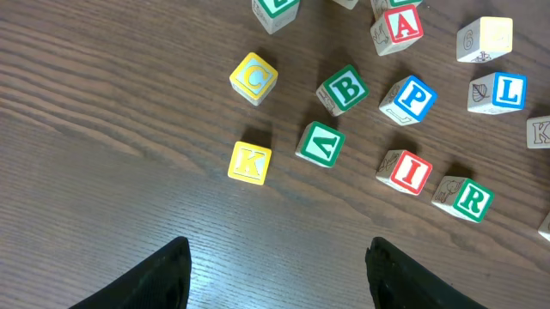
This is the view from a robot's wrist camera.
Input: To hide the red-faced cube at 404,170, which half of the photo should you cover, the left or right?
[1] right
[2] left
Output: [1] right
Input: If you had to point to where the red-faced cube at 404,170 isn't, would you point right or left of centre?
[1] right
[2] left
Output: [2] left
